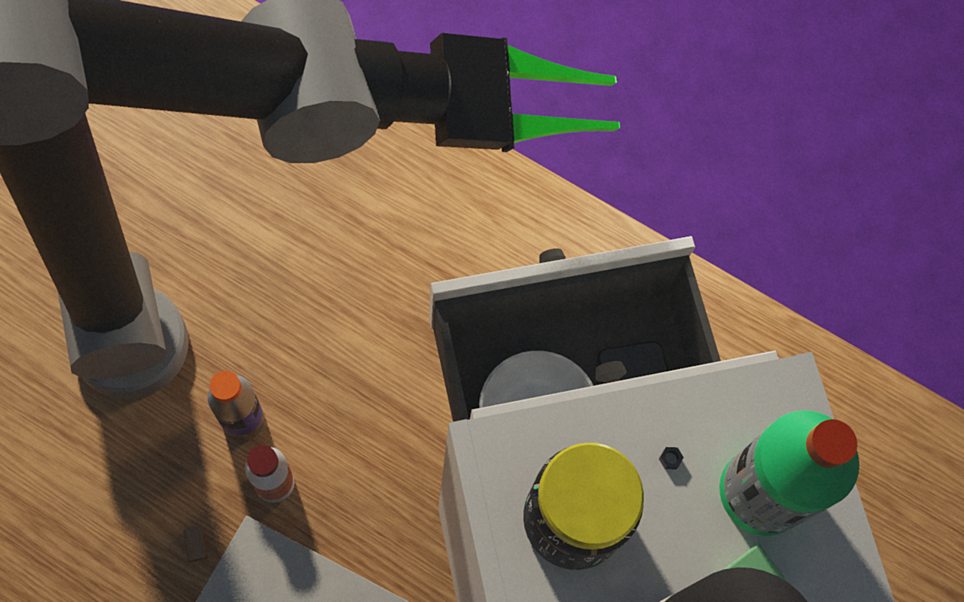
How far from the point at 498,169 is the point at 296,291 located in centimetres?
29.0

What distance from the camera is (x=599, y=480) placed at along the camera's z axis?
79.8 centimetres

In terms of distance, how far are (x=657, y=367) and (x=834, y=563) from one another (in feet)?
1.086

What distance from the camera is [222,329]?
1.313 meters

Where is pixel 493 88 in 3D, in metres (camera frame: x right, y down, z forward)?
(0.010, -0.188, 1.012)

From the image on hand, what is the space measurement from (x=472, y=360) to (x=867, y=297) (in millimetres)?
1226

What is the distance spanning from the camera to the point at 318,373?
4.269ft

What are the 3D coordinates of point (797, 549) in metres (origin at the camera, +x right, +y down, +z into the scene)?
(0.245, 0.193, 0.889)

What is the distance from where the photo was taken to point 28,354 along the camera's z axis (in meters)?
1.290

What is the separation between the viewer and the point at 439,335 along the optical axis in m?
1.128

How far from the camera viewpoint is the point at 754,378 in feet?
3.074

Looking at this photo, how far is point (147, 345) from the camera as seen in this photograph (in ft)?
3.837

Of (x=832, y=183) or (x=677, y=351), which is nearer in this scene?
(x=677, y=351)

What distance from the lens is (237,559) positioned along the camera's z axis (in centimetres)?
119.9

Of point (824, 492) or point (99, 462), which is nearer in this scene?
point (824, 492)

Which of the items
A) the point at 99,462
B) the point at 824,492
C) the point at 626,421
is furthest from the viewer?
the point at 99,462

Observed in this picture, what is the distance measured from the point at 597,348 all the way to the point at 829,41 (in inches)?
56.41
